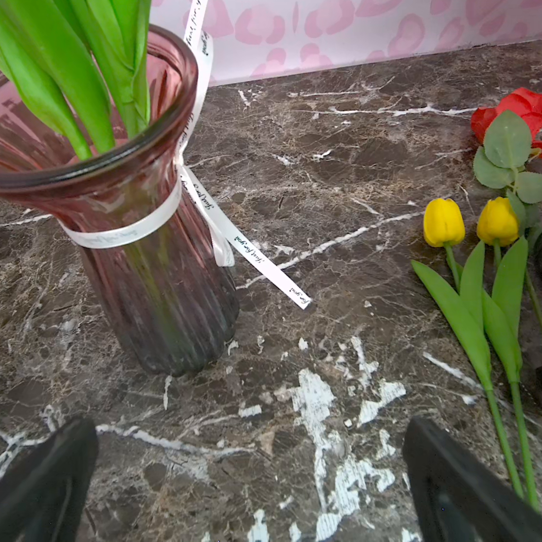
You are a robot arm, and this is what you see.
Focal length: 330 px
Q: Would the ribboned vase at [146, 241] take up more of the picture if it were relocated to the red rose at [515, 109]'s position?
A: No.
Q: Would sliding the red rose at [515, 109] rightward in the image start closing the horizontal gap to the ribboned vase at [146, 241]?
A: No.
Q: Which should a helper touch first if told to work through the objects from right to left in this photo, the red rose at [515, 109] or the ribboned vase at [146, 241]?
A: The red rose.
